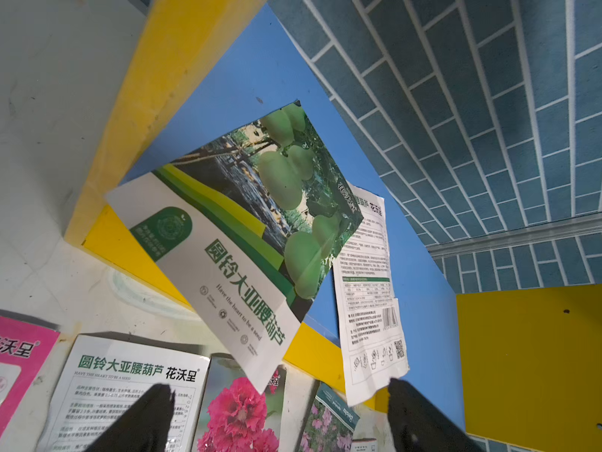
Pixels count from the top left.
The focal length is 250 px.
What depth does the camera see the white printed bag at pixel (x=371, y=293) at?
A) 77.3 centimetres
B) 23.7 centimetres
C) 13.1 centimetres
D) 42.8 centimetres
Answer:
B
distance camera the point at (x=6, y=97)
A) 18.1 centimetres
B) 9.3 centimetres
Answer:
A
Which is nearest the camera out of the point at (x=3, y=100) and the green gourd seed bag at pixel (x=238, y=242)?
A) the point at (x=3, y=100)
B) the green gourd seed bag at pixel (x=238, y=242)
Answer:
B
